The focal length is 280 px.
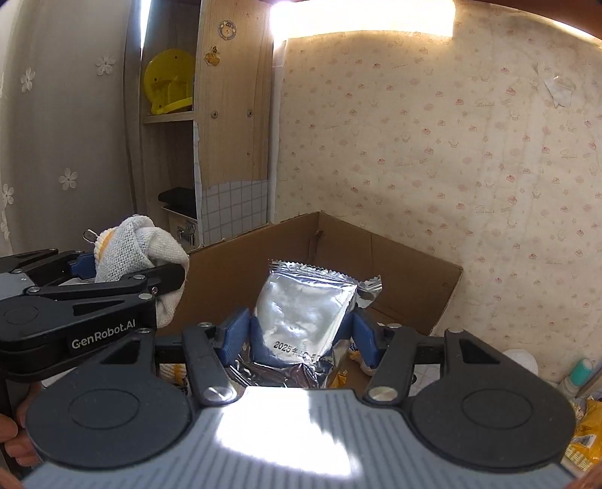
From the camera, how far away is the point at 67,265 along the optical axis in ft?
0.462

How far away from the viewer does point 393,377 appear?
0.063 m

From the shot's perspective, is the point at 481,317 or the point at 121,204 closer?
the point at 481,317

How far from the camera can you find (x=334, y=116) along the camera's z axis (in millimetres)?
338

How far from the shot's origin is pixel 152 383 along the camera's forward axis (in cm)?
5.5

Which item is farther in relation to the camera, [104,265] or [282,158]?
[282,158]

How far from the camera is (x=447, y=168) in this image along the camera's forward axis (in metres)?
0.273

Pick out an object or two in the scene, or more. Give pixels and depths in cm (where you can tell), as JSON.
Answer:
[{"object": "open brown cardboard box", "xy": [410, 271], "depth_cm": 33.2}, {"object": "silver foil snack packet", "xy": [304, 312], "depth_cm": 13.0}, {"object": "small bottle", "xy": [577, 372]}]

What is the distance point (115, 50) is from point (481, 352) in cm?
50.1

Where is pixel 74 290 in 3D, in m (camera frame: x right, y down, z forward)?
(-0.108, 0.022, 0.100)

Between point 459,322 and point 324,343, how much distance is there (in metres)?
0.291

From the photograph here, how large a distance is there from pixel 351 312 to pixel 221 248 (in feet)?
0.661

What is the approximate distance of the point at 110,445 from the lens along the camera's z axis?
3.2 centimetres

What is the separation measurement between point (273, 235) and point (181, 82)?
0.332 meters

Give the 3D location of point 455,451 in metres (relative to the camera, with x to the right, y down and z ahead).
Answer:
(0.027, 0.037, 0.035)

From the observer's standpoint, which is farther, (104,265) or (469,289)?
(469,289)

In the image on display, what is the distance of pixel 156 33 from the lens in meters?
0.349

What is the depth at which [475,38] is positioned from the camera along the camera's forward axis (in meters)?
0.192
